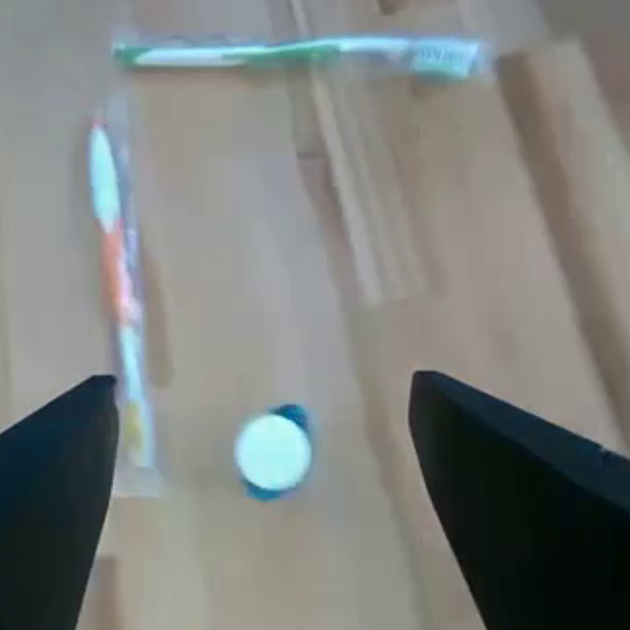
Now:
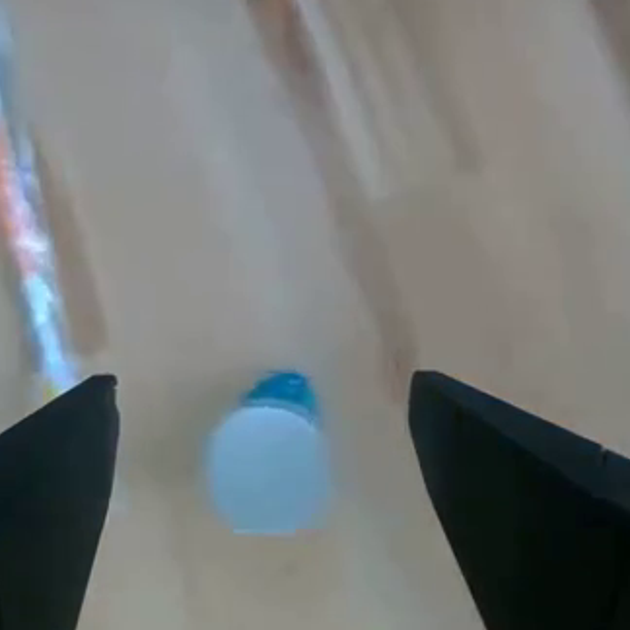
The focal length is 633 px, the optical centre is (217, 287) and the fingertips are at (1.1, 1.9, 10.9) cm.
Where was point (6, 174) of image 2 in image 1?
[120, 255]
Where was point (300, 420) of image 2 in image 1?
[301, 433]
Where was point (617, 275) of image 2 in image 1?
[533, 377]
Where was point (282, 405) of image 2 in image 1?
[290, 421]
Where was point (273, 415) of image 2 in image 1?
[282, 422]
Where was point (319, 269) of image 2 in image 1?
[326, 347]
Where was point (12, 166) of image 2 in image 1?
[123, 250]
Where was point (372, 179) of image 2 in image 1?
[370, 292]
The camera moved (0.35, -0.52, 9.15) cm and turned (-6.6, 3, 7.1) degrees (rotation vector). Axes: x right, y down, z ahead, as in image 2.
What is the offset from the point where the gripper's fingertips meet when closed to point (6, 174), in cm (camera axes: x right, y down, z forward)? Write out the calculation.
Same point in image 1: (120, 255)
Lens distortion: small
With the camera's turn undone = (120, 255) rotated by (6.6, -3, -7.1) degrees = (77, 195)
Shift in x = 77 - 6 = 71 px
Pixels from centre = 77 - 217 = -140 px
Depth = (focal length * move right - pixels from centre * move ahead) / shift = (633 * 0.35 - (-140) * 9.15) / 71 = (221.55 - (-1281)) / 71 = 1502.55 / 71 = 21.2 cm
Right of the camera = (x - centre x) * depth / focal length = (6 - 217) * 21.2 / 633 = -7.1 cm
Down from the camera = (y - centre y) * depth / focal length = (174 - 287) * 21.2 / 633 = -3.8 cm
From the fingertips = (right, down, depth) - fingertips = (-7.1, -3.8, 21.2) - (1.1, 1.9, 10.9) = (-8.2, -5.7, 10.3) cm
Would the fingertips close on that exact spot? no
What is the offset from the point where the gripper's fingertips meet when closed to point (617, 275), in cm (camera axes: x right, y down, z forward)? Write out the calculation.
Same point in image 1: (533, 377)
Lens distortion: small
With the camera's turn undone = (533, 377) rotated by (6.6, -3, -7.1) degrees = (495, 266)
Shift in x = 495 - 617 = -122 px
Pixels from centre = 495 - 217 = 278 px
Depth = (focal length * move right - pixels from centre * move ahead) / shift = (633 * 0.35 - 278 * 9.15) / (-122) = (221.55 - 2543.7) / (-122) = -2322.15 / (-122) = 19.0 cm
Right of the camera = (x - centre x) * depth / focal length = (617 - 217) * 19.0 / 633 = 12.0 cm
Down from the camera = (y - centre y) * depth / focal length = (275 - 287) * 19.0 / 633 = -0.4 cm
From the fingertips = (right, down, depth) - fingertips = (12.0, -0.4, 19.0) - (1.1, 1.9, 10.9) = (10.9, -2.3, 8.1) cm
Would the fingertips close on that exact spot? no
